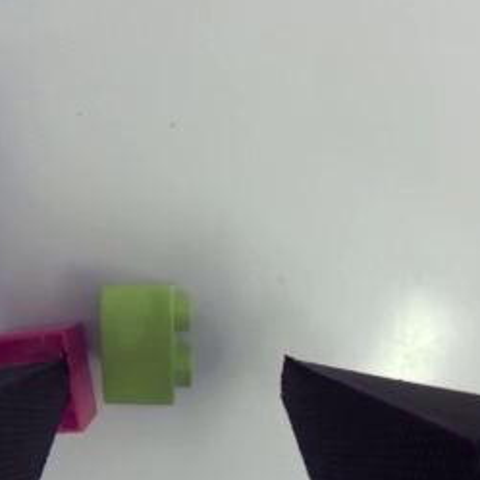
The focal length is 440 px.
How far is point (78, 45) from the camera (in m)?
0.147
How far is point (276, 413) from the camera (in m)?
0.139
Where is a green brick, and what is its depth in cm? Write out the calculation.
Pixel: (145, 309)
Opposite edges: (146, 286), (146, 403)
Size in pixels = 403 - 286 = 117 px
Physical size: about 3.1 cm
Distance from the camera = focal length * physical size / size in pixels = 440 * 3.1 / 117 = 11.7 cm
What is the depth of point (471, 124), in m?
0.140
